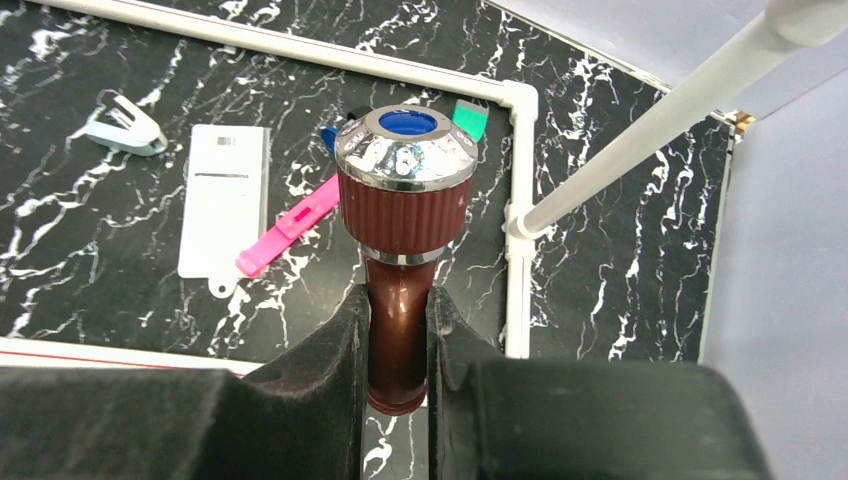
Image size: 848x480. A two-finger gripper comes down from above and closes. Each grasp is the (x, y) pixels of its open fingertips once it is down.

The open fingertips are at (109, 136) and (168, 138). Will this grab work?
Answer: No

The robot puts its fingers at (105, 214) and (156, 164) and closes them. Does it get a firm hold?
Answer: No

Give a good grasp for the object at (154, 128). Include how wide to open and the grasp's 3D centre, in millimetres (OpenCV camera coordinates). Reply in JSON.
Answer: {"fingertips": [[95, 117], [172, 153]], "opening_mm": 86, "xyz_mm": [-306, -115, 452]}

